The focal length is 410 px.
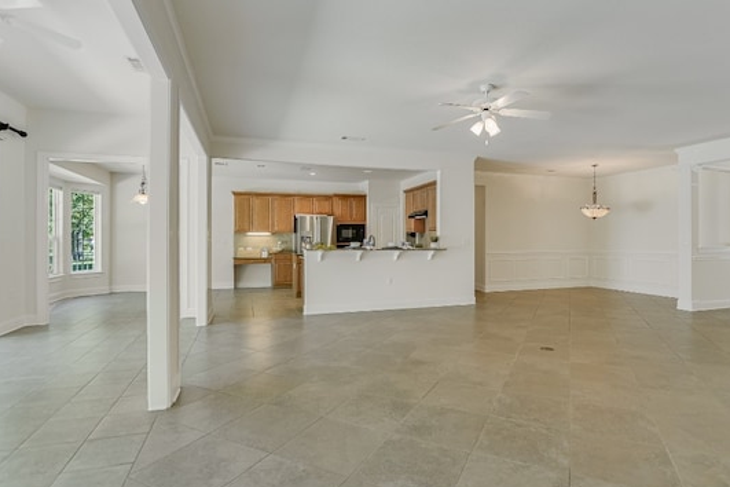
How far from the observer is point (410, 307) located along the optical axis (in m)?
6.93

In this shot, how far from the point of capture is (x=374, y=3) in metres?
2.53

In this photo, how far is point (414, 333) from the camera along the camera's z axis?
519 centimetres

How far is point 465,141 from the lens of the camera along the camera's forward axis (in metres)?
6.12

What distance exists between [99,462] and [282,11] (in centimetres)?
291

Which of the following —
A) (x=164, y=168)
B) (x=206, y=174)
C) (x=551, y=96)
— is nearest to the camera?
(x=164, y=168)

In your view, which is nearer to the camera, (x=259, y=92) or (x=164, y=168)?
(x=164, y=168)

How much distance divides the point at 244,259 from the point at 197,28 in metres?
7.09

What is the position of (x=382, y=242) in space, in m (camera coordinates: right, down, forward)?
(0.46, -0.03, 10.02)

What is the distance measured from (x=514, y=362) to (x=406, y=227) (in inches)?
236

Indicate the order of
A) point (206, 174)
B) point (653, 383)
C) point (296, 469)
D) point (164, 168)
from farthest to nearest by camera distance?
point (206, 174) → point (653, 383) → point (164, 168) → point (296, 469)

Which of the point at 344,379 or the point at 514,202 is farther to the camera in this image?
the point at 514,202

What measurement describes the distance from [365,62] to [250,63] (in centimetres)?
99

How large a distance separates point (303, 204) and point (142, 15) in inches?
305

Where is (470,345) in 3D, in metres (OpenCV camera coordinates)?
(1.21, 1.15, 4.60)

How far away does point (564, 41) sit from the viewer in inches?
115

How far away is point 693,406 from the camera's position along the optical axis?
2.93m

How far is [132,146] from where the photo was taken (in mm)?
5818

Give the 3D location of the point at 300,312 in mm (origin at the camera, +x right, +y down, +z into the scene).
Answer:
(-1028, 1110, 6661)

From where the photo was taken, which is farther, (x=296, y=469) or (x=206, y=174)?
(x=206, y=174)

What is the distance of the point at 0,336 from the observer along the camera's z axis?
16.9ft

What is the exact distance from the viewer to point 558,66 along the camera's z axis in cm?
335

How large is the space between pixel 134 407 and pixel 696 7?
4684 millimetres
